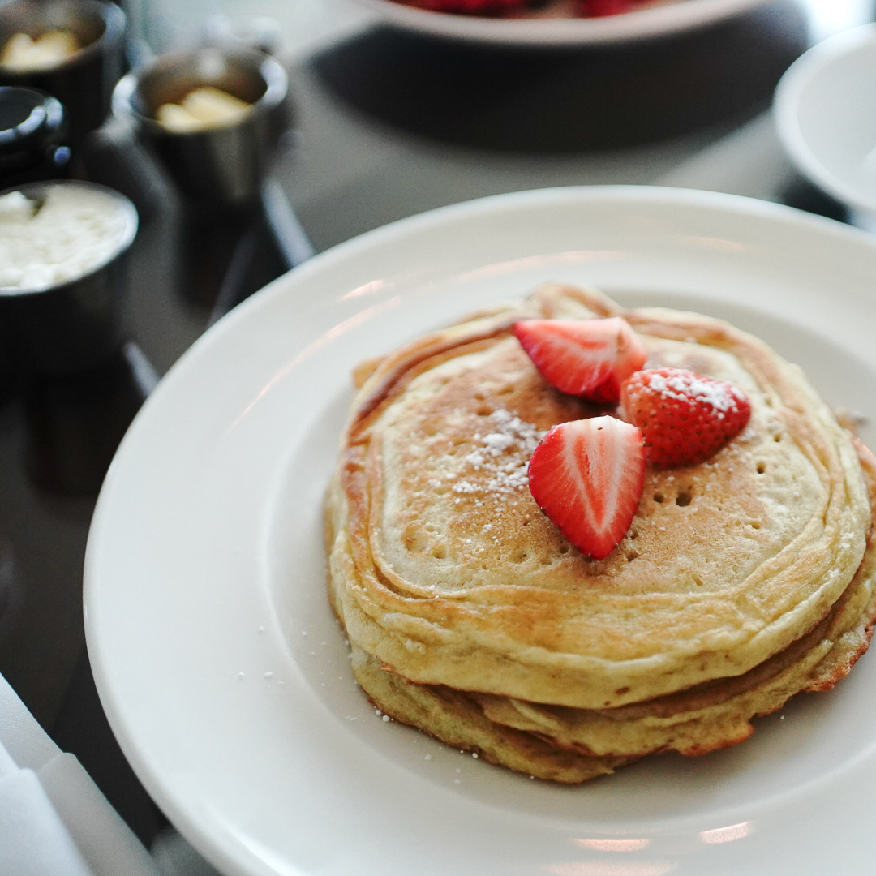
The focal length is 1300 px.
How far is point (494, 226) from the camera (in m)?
0.427
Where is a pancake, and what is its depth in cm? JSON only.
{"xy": [629, 616], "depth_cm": 32.1}
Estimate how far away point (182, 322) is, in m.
0.448
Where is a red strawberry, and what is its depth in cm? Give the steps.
Location: (589, 480)
Edges: (589, 420), (591, 557)
Span in the image = √((591 − 589)² + (557 − 420)²) = 137 px
True span ≈ 3.5 cm
Distance from the camera = focal length × true span / span in the image = 1300 × 3.5 / 137 = 33.2 cm
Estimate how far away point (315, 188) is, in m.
0.499
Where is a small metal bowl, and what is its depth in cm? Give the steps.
Location: (212, 147)
Edges: (143, 66), (269, 167)
Span in the image = √((269 − 143)² + (167 − 66)²) = 161 px
True span ≈ 5.9 cm
Distance from the camera = focal length × true span / span in the image = 1300 × 5.9 / 161 = 47.6 cm
